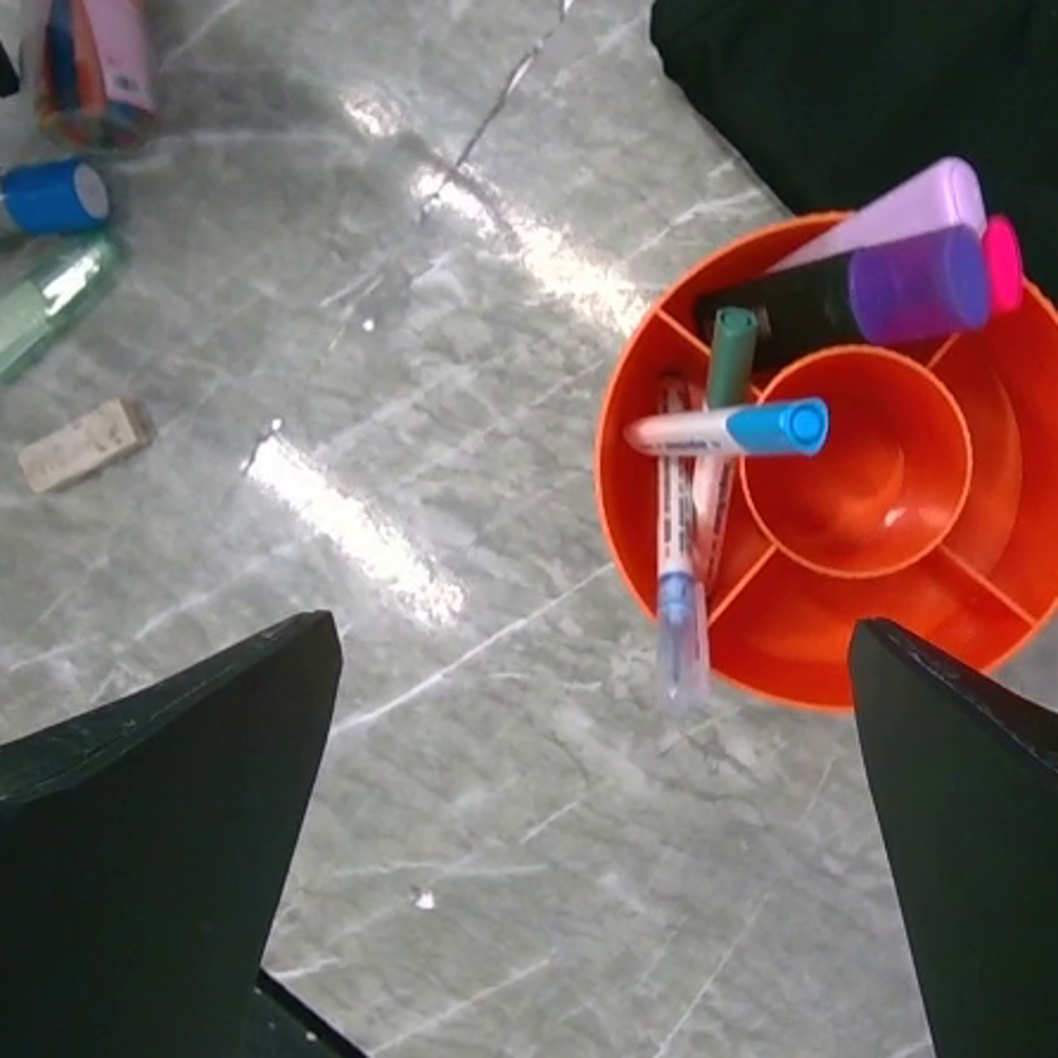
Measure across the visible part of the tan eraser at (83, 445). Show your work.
Physical size ≈ 5.8 cm
Edges: (24, 475), (143, 416)
Size in the image = √((143 − 24)² + (475 − 416)²) = 133 px
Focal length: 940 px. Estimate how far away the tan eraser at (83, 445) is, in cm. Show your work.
Distance = focal length × physical size / size in the image = 940 × 5.8 / 133 = 41.0 cm
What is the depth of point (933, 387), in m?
0.250
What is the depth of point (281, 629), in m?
0.134
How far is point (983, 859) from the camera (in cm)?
9.4
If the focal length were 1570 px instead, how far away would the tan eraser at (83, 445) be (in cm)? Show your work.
Distance = focal length × physical size / size in the image = 1570 × 5.8 / 133 = 68.5 cm
